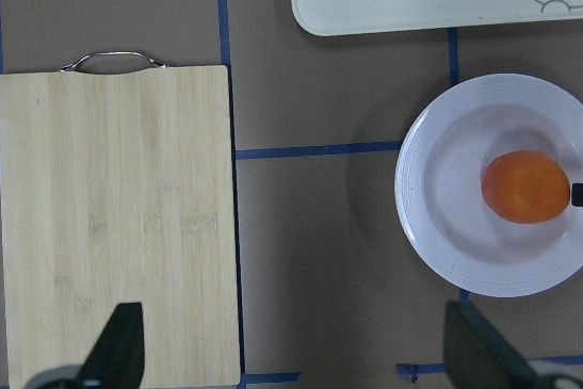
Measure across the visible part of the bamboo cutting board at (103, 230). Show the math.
Real size: about 24.5 cm
Endpoints: (2, 235), (235, 224)
Size in pixels = sqrt((235 - 2)^2 + (235 - 224)^2) = 233 px
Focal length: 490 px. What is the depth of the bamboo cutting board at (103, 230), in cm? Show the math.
Distance = focal length * real size / size in pixels = 490 * 24.5 / 233 = 51.5 cm
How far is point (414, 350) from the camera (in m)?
0.525
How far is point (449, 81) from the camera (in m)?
0.524
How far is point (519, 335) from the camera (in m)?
0.525
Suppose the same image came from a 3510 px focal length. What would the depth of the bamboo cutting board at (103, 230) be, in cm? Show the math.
Distance = focal length * real size / size in pixels = 3510 * 24.5 / 233 = 369.1 cm
